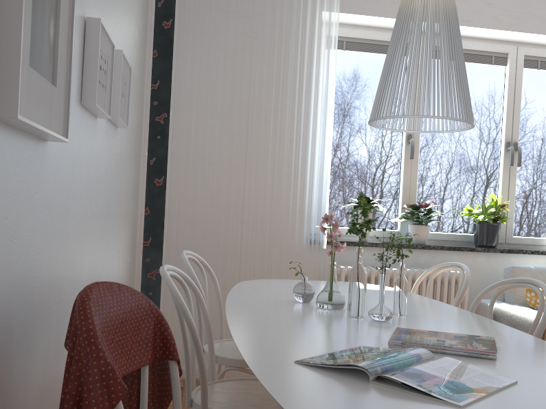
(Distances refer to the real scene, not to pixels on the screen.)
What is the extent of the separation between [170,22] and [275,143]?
1014 millimetres

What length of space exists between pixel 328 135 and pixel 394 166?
0.67m

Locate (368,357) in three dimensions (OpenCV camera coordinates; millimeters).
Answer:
(213, 342, 1339)

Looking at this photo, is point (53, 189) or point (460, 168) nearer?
point (53, 189)

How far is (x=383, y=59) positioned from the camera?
172 inches

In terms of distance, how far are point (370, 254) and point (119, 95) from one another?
2.20 meters

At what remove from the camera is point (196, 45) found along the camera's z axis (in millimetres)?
3896

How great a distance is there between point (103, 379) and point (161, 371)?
43cm

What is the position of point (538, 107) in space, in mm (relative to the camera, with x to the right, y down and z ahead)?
(1984, -726, 4493)

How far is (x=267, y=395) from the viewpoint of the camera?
196 centimetres

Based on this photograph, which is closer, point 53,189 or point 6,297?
point 6,297

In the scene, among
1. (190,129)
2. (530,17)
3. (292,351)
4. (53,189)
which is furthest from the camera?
(530,17)

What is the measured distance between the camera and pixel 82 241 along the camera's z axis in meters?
2.07

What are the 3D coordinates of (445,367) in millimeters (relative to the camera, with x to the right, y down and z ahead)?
(374, 354, 1298)

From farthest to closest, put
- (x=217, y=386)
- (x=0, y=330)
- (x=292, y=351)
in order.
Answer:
1. (x=217, y=386)
2. (x=292, y=351)
3. (x=0, y=330)

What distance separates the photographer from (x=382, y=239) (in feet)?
14.2

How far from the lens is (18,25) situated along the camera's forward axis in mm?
1142

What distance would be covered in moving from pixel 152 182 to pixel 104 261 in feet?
4.61

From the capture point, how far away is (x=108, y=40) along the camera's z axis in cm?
212

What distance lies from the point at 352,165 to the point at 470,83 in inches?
42.2

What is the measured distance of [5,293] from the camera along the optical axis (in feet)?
4.20

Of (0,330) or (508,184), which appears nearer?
(0,330)

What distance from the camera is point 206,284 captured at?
2.72 m
